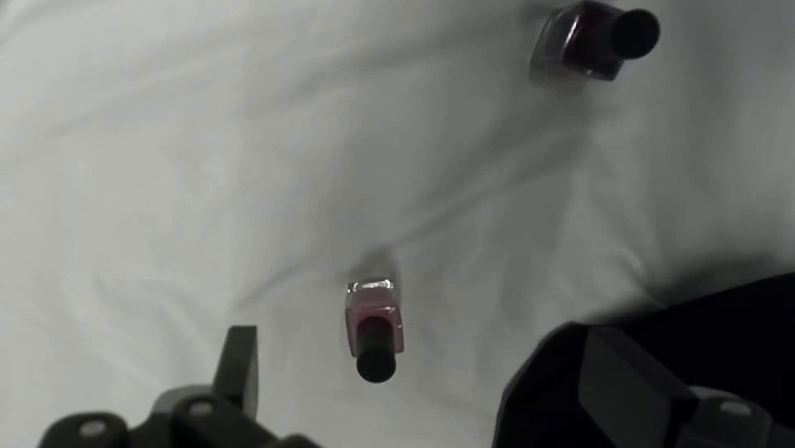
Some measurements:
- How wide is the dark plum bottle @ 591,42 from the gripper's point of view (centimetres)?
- 3.1 centimetres
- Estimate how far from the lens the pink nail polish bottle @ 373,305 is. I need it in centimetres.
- 29.6 centimetres
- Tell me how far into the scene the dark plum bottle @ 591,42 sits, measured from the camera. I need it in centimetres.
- 24.8 centimetres
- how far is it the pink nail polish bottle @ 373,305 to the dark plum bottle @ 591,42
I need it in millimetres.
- 146 millimetres
